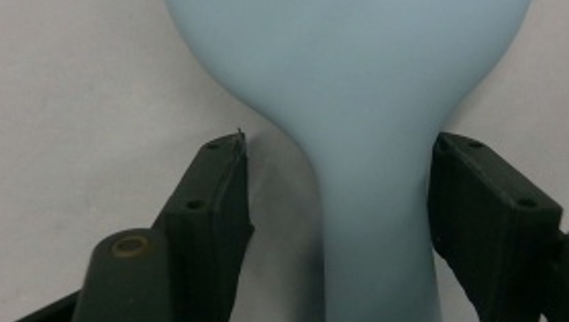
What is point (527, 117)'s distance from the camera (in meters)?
0.112

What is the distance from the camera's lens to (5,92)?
109mm

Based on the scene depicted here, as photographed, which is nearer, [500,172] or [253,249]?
[500,172]

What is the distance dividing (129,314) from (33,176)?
0.235 feet

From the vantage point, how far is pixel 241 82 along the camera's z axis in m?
0.074

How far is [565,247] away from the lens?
61 millimetres

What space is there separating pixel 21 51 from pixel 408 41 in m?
0.094

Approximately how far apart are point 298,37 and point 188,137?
49 mm

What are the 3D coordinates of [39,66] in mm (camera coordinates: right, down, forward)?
(-60, -24, 110)

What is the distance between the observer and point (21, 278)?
108mm

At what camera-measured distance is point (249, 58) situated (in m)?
0.072

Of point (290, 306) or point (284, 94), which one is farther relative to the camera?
point (290, 306)

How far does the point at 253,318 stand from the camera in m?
0.109

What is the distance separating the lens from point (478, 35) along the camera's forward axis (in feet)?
0.235

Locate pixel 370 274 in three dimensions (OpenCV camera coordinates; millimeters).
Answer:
(15, 20, 78)

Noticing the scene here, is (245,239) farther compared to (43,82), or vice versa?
(43,82)

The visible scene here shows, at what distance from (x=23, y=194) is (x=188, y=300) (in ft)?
0.207

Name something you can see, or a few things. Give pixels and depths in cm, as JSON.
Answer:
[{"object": "brush", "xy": [351, 15], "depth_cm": 7.0}]
